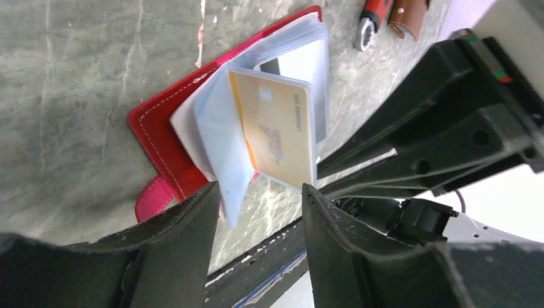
If you had to point to where the red cover at (150, 115) is, would you point left or right of centre?
Left
A list of the two items meant to run from left to right was accidentally written right to left. Which item heads that mistaken list, the red-handled wrench at (369, 29) or the tan-orange credit card at (271, 95)?
The red-handled wrench
Annotating this image, I draw a line starting at the gripper and ending at the red-handled wrench at (369, 29). Does it head left or right?
Right
If the tan-orange credit card at (271, 95) and the red-handled wrench at (369, 29) were lined up directly in front of the lens without changing how far each is from it, which would be at least partly hidden, the red-handled wrench at (369, 29) or the tan-orange credit card at (271, 95)?
The red-handled wrench
Turning the photo upside down by flipping it top to bottom, on which side would the red cover at (150, 115) appear, left or right?
Left
